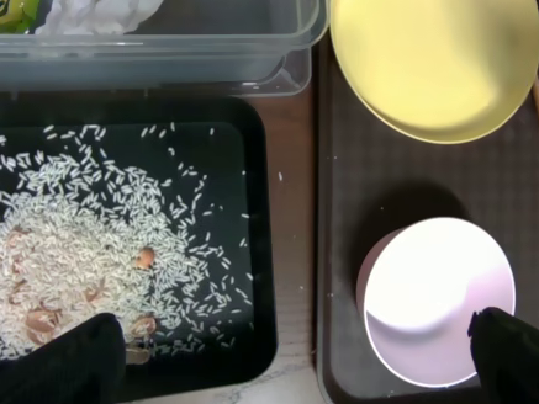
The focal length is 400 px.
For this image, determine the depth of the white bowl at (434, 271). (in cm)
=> approximately 32.4 cm
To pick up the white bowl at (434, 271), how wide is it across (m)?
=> approximately 0.115 m
